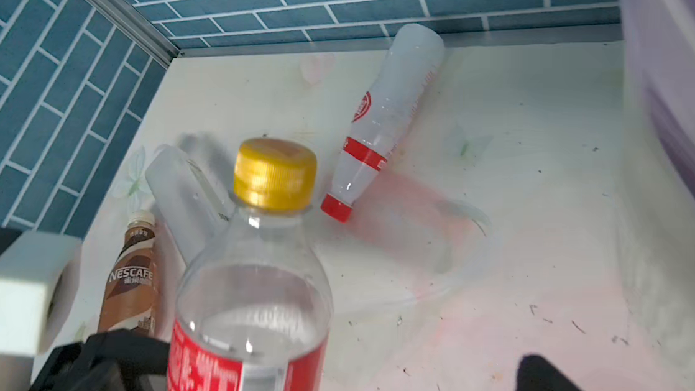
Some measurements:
Input: If someone denied that the yellow cap @ (289, 158) is farther from the camera than the red cap @ (331, 204), would they be right or wrong?
Output: right
Input: Is it correct to say that the bottle @ (260, 385) sits farther from the camera than the red cap @ (331, 204)?
Output: no
